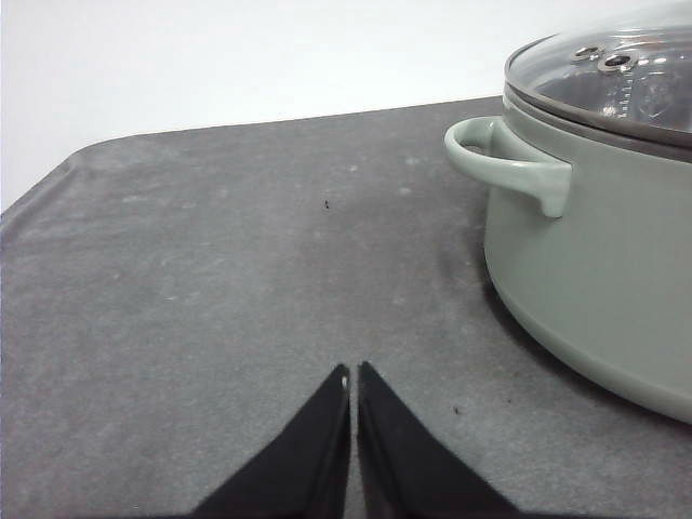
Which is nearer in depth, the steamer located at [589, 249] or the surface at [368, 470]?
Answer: The surface at [368, 470] is closest.
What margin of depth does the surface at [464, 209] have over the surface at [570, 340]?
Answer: Something like 21 cm.
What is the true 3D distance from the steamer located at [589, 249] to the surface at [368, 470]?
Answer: They're about 15 cm apart.
